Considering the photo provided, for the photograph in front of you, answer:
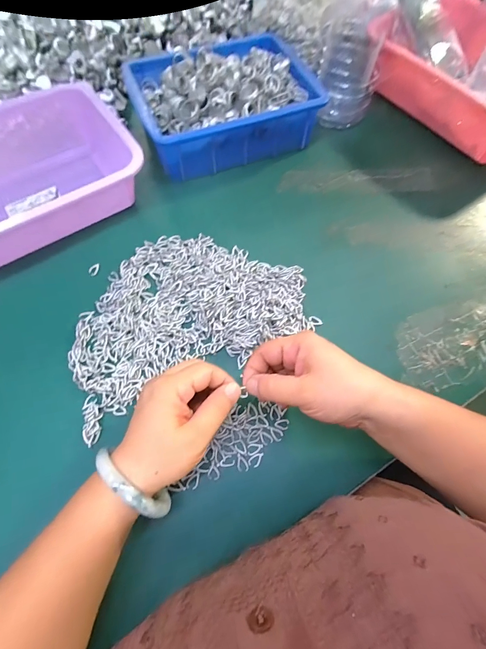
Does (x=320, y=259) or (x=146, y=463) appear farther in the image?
(x=320, y=259)

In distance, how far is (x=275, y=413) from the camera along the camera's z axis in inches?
12.33

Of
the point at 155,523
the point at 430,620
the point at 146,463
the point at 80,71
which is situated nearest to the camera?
the point at 430,620

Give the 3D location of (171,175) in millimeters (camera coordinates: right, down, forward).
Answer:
(-100, -207, 431)

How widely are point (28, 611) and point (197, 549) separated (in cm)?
12.3

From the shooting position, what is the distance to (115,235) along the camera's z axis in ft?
1.378

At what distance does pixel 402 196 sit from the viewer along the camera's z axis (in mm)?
441

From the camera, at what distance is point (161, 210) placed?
1.419 feet

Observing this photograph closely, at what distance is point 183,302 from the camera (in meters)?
0.359

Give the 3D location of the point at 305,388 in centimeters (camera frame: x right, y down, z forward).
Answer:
(4.7, 4.8, 23.4)

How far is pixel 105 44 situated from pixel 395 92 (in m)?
0.454

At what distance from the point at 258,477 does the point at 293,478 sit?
36mm

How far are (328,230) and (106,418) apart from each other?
13.92 inches

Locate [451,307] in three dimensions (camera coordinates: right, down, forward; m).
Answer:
(0.251, -0.021, 0.372)

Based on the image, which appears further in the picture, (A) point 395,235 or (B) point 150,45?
(B) point 150,45

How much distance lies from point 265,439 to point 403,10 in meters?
0.644

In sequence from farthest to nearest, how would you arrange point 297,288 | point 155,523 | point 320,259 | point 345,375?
point 320,259
point 297,288
point 155,523
point 345,375

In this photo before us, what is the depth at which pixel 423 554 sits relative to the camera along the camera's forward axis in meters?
0.173

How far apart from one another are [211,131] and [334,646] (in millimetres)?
479

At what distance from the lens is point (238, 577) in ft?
0.657

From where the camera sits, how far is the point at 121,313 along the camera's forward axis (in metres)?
0.343

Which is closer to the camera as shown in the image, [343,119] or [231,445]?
[231,445]

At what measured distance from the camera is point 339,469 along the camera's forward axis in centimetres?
30.8
